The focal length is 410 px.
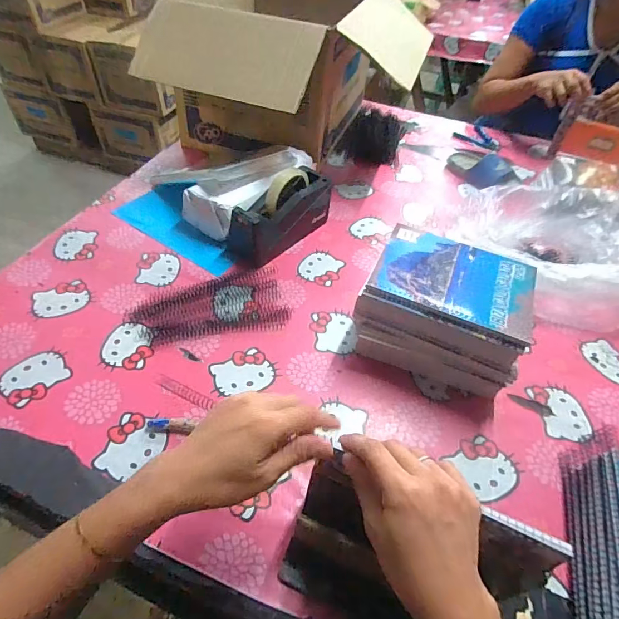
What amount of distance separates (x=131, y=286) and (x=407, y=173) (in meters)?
0.664

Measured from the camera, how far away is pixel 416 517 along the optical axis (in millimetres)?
289

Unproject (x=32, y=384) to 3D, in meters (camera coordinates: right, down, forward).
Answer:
(-0.365, 0.098, 0.527)

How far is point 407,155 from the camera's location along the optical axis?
1.020 meters

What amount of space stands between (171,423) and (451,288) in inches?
15.29

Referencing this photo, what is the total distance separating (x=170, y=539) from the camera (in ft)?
1.407

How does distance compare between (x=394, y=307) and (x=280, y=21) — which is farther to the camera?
(x=280, y=21)

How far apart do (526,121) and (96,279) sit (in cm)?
122.7

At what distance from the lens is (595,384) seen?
61.7 cm

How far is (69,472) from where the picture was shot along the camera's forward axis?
0.459 metres

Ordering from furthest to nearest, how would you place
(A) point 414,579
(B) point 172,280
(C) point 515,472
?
(B) point 172,280 → (C) point 515,472 → (A) point 414,579

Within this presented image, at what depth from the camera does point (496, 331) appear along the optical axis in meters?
0.495

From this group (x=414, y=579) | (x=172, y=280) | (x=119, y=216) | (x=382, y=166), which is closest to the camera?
(x=414, y=579)

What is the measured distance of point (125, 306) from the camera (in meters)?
0.626

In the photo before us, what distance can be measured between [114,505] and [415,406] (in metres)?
0.387

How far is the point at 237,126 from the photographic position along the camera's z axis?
0.899 m

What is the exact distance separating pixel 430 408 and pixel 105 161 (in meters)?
2.642

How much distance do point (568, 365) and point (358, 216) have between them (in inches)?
17.68

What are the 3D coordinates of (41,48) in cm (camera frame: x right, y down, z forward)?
(-147.3, -143.8, 213.9)

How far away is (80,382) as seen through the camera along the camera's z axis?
0.534 metres

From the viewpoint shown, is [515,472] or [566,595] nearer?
[566,595]

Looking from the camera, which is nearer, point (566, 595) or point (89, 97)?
point (566, 595)

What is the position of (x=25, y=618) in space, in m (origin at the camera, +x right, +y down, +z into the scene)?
(-0.195, 0.211, 0.279)
